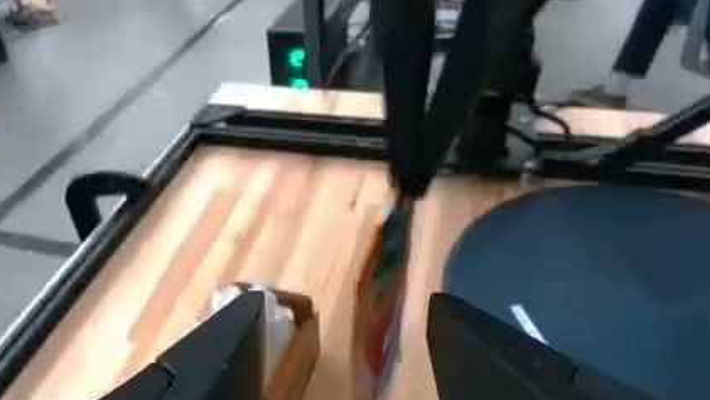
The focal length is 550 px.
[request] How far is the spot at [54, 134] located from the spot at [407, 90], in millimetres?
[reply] 2606
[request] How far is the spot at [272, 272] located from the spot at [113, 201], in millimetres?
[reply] 225
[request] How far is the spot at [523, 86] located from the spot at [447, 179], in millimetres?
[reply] 134
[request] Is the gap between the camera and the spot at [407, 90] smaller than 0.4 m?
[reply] Yes.
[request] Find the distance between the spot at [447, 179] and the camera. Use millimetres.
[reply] 680
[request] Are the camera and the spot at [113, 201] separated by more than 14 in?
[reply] Yes.
